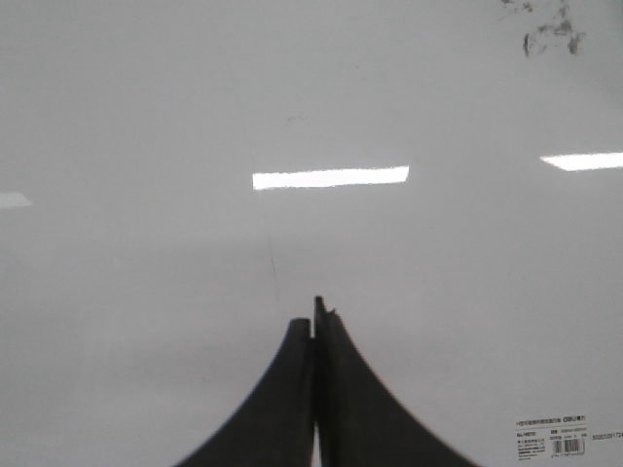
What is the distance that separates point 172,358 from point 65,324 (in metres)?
0.07

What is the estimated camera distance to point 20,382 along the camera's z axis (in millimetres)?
316

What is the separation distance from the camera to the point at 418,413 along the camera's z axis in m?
0.32

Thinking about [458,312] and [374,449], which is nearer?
[374,449]

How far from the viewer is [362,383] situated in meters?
0.08

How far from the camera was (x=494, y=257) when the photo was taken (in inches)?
12.46

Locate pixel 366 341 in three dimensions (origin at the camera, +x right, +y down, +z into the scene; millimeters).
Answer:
(38, 78, 316)

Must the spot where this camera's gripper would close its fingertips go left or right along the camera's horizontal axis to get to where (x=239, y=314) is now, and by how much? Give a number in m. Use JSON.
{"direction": "left", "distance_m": 0.048}

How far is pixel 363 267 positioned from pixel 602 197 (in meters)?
0.16

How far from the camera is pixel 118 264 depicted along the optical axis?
1.035 feet

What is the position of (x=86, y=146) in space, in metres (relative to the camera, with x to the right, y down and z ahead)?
(-0.145, -0.049, 0.315)

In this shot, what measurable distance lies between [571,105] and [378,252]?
0.16 meters

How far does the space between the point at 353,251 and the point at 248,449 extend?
0.834 ft

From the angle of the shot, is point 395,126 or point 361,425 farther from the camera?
point 395,126

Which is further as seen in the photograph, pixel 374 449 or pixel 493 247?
pixel 493 247

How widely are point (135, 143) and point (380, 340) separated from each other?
20.6 centimetres

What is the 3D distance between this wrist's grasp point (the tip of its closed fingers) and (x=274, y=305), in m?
0.20

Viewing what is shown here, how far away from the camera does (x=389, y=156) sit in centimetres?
31.6

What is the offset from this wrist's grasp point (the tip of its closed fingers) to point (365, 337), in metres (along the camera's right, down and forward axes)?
(0.035, 0.044, 0.200)

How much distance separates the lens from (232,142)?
1.034ft

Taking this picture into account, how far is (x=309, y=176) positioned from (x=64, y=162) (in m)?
0.16

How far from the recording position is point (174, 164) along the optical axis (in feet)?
1.03

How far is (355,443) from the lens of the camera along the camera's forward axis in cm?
6.6

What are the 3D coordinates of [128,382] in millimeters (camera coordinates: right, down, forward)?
(-118, 105, 317)

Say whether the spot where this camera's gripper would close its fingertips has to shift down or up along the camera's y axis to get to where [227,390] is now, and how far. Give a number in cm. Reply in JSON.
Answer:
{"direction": "down", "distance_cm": 7.9}
